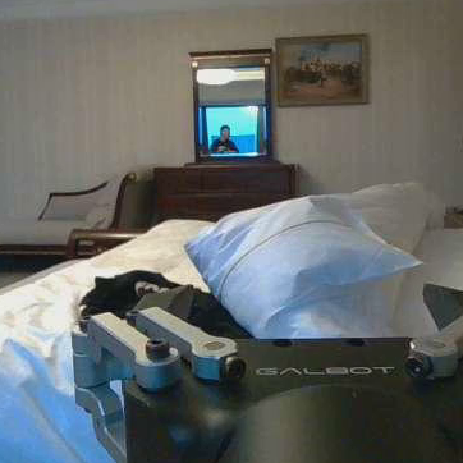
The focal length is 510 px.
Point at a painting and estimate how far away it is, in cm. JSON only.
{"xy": [321, 69], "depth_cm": 429.0}
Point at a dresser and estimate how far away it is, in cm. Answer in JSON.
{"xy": [193, 191], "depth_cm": 397.7}
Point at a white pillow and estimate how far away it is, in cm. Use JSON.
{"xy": [298, 267], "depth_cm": 92.9}
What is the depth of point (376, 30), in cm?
423.4
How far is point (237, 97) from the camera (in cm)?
434.3
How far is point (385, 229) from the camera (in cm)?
148.3
